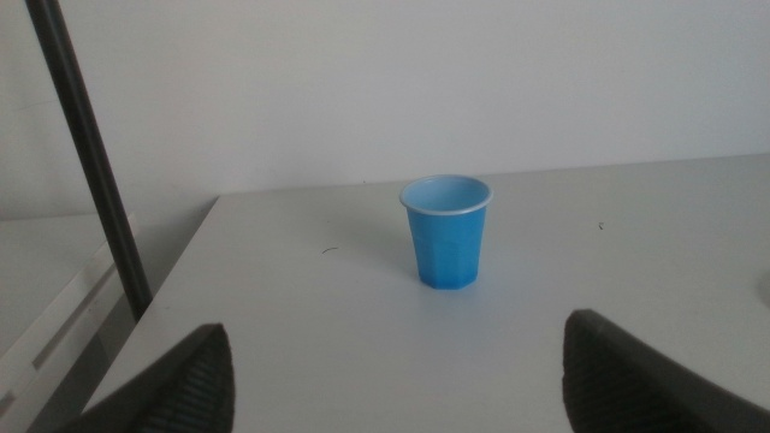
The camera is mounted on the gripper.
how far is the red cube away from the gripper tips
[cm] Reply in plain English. I'd need a view that shows the red cube, and this one doesn't.
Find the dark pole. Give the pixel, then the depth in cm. column 89, row 156, 39.6 centimetres
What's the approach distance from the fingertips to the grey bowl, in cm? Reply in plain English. I'd need a view that shows the grey bowl, and this one doesn't.
